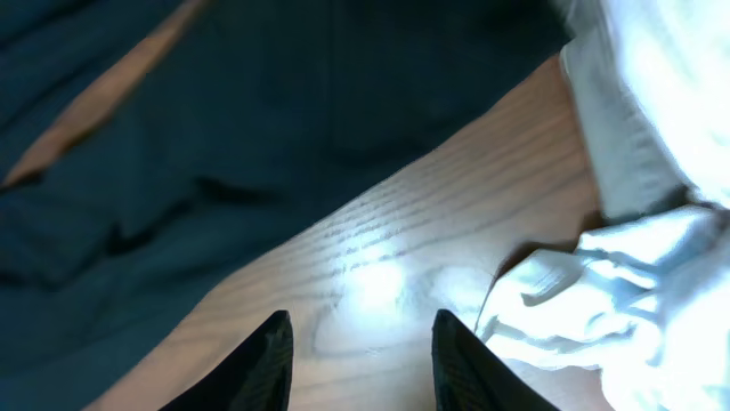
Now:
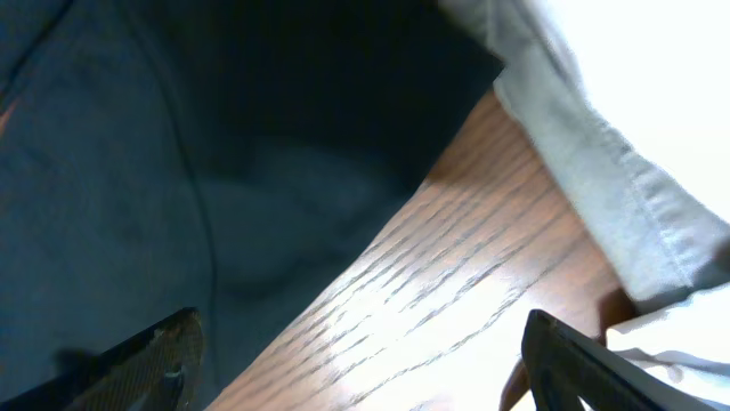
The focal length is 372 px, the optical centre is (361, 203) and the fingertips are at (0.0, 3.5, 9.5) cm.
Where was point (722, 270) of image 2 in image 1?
[668, 205]
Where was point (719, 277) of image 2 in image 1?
[664, 209]
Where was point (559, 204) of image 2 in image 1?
[576, 143]
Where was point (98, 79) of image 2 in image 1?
out of view
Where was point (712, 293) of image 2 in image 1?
[657, 219]
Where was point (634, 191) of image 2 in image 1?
[630, 142]
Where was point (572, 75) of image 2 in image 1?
[615, 53]
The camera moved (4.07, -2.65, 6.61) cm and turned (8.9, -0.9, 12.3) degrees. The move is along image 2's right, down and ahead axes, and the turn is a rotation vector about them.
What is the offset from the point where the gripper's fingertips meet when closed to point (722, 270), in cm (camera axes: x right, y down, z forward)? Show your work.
In image 1: (668, 205)
Lens distortion: small
Without the rotation = (668, 205) rotated by (-8.9, 0.9, -12.3) degrees = (677, 196)
Disparity in y = 196 - 270 = -74 px
Pixels from centre = 196 - 203 = -7 px
Depth = (focal length × move down - pixels from centre × move ahead) / disparity = (372 × (-2.65) - (-7) × 6.61) / (-74) = (-985.8 - (-46.27)) / (-74) = -939.53 / (-74) = 12.7 cm
Right of the camera ≈ 12.5 cm
Down from the camera ≈ 2.3 cm
From the fingertips = (right, down, depth) - fingertips = (12.5, 2.3, 12.7) - (0.0, 3.5, 9.5) = (12.5, -1.2, 3.2) cm
Would closing now pinch that exact spot? no
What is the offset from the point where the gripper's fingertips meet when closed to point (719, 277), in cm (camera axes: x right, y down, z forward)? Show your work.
In image 1: (664, 209)
Lens distortion: small
Without the rotation = (664, 209) rotated by (-8.9, 0.9, -12.3) degrees = (675, 201)
Disparity in y = 201 - 277 = -76 px
Pixels from centre = 201 - 203 = -2 px
Depth = (focal length × move down - pixels from centre × move ahead) / disparity = (372 × (-2.65) - (-2) × 6.61) / (-76) = (-985.8 - (-13.22)) / (-76) = -972.58 / (-76) = 12.8 cm
Right of the camera ≈ 12.5 cm
Down from the camera ≈ 2.6 cm
From the fingertips = (right, down, depth) - fingertips = (12.5, 2.6, 12.8) - (0.0, 3.5, 9.5) = (12.5, -0.9, 3.3) cm
Would closing now pinch that exact spot? no
